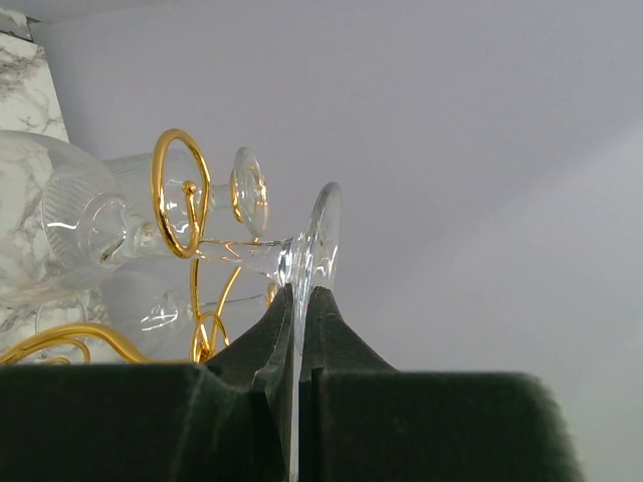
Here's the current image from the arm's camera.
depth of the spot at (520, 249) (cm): 61.2
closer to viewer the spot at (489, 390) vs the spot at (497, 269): spot at (489, 390)
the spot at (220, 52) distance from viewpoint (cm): 57.0
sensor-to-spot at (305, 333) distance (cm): 9.5
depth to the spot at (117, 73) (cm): 58.4
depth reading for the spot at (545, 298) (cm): 62.9
